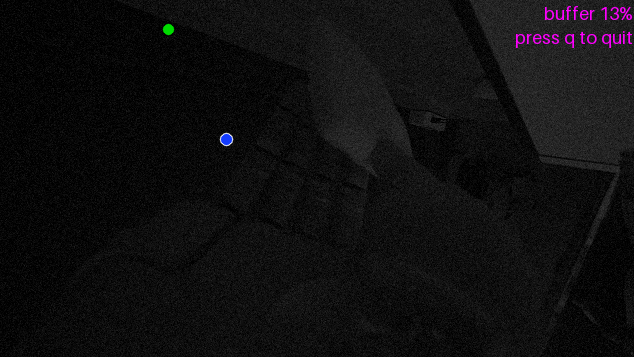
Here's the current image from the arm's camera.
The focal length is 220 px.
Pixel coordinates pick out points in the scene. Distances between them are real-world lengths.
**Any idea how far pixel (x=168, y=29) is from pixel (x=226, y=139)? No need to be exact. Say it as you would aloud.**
Two hundred nineteen millimetres

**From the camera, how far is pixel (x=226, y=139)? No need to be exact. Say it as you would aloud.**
Five hundred thirty-six millimetres

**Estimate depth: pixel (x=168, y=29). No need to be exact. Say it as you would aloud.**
Four hundred thirty-five millimetres

